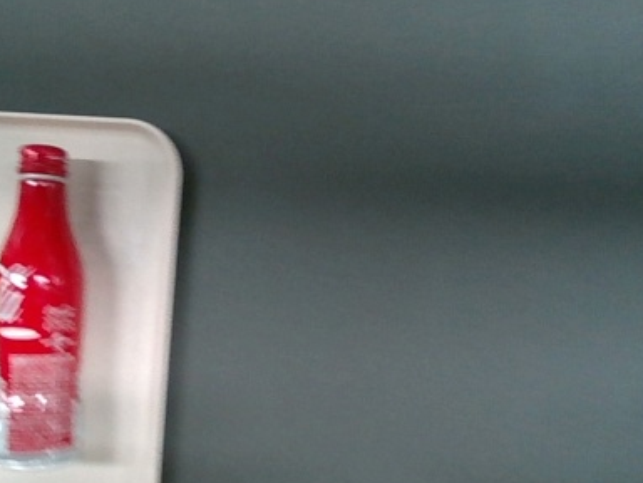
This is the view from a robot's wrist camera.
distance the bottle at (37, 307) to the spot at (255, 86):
7 inches
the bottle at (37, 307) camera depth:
14 inches
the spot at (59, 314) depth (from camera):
14 inches
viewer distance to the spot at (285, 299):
16 inches
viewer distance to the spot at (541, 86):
16 inches
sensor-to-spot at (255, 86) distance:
16 inches
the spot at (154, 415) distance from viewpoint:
15 inches
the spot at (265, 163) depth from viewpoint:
16 inches
